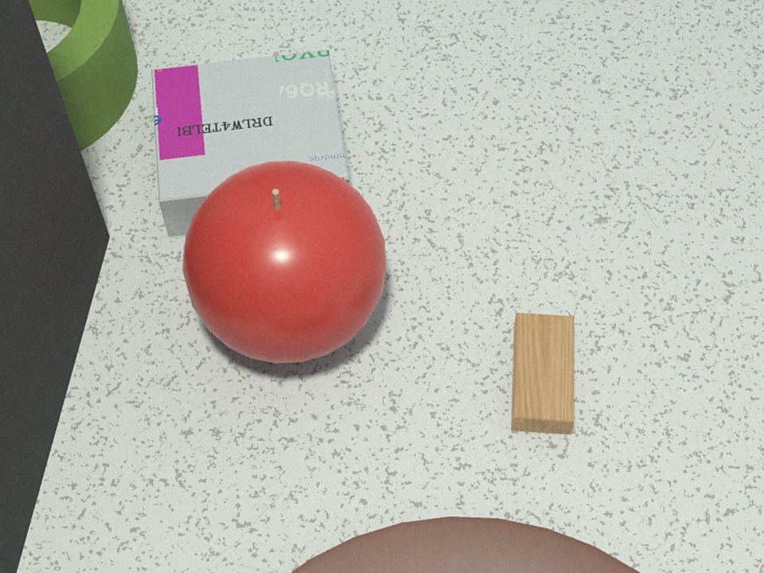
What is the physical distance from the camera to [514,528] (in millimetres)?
466

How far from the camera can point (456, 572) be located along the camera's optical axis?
1.512 feet

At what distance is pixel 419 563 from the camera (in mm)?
462

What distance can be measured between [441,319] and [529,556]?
0.370 ft

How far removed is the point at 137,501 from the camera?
1.604 feet

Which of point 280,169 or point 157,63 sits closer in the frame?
point 280,169

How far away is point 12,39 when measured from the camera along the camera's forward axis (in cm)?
42.1

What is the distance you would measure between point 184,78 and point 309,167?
107 mm

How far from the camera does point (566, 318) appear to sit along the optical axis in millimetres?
516

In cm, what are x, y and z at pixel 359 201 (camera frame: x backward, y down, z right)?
(-48.8, -3.3, -0.9)

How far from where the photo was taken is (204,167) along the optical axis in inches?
21.23

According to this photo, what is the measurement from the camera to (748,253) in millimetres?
546

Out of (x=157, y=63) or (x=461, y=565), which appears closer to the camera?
(x=461, y=565)

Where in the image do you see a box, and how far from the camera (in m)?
(240, 124), 0.551 m

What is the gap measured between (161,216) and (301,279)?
0.12 meters

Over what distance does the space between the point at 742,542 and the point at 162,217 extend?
27.8 centimetres

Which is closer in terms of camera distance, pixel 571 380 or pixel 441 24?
pixel 571 380

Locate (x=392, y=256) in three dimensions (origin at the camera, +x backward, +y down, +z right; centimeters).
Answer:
(-54.7, -1.3, 0.5)
